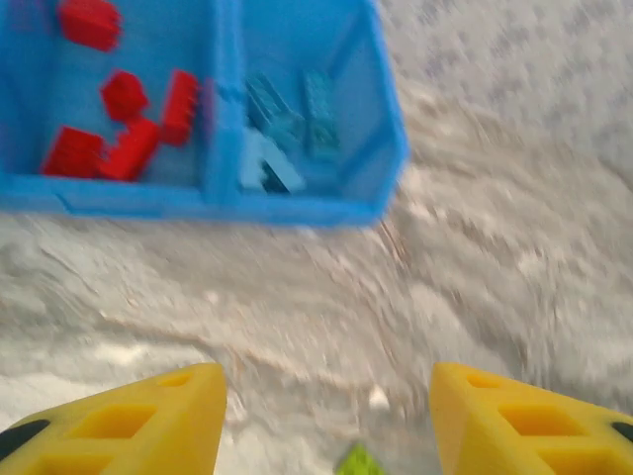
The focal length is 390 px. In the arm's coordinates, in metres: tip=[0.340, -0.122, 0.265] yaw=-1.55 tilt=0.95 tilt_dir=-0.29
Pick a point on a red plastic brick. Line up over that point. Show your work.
Red plastic brick: at (91, 22)
Where the gripper would land: (203, 408)
Offset right in the picture ≈ -0.147 m
Offset up in the picture ≈ 0.320 m
Picture right, in the arm's axes = (cos(yaw), sin(yaw)) = (cos(-1.55), sin(-1.55)) = (0.021, -1.000)
Picture up, in the arm's axes = (-sin(yaw), cos(yaw)) = (1.000, 0.021)
Move = offset right * picture right + offset up * picture up = -0.147 * (0.021, -1.000) + 0.320 * (1.000, 0.021) = (0.317, 0.154) m
Target = tip + move = (0.340, -0.122) + (0.317, 0.154) = (0.657, 0.032) m
Length of the move = sqrt(0.317^2 + 0.154^2) = 0.352 m
Already lined up (within 0.02 m)? 0.352 >= 0.02, so no
